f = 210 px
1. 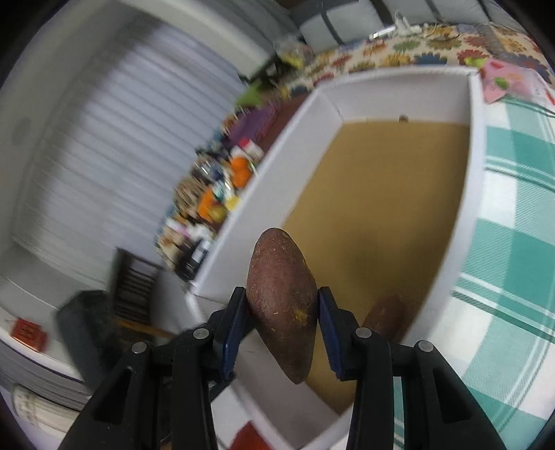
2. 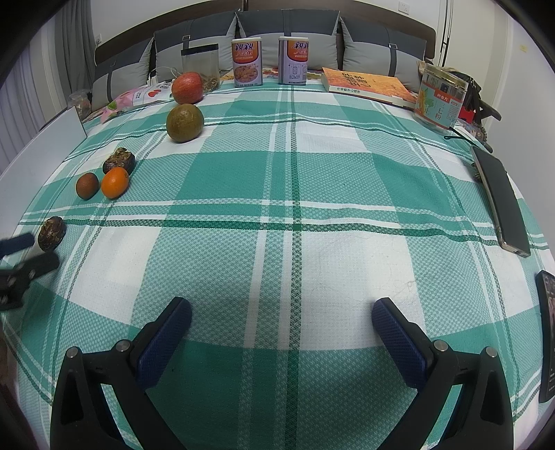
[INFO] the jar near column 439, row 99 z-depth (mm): 231
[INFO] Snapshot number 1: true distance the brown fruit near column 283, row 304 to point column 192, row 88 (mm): 3060
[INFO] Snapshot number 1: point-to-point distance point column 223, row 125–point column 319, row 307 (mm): 1261
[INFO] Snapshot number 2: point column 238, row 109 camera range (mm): 281
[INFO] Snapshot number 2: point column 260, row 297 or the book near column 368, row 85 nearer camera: point column 260, row 297
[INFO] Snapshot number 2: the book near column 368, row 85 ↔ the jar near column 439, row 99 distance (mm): 167
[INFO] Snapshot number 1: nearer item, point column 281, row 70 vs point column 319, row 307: point column 319, row 307
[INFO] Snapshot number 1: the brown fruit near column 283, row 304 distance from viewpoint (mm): 97
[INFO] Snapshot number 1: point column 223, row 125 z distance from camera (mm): 1095
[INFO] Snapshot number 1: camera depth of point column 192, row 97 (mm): 2167
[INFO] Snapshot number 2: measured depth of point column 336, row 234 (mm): 138
